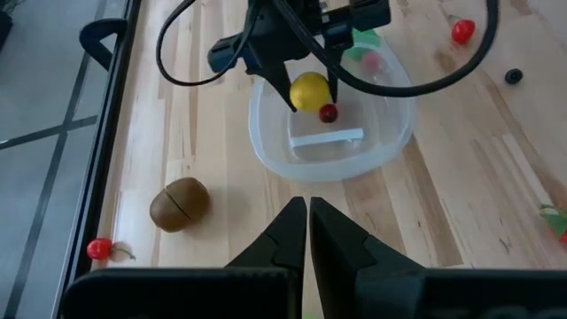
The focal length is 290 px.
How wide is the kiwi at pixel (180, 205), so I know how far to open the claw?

around 0.06 m

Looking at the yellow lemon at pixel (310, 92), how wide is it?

around 0.05 m

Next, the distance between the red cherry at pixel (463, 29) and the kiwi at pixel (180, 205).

around 0.39 m

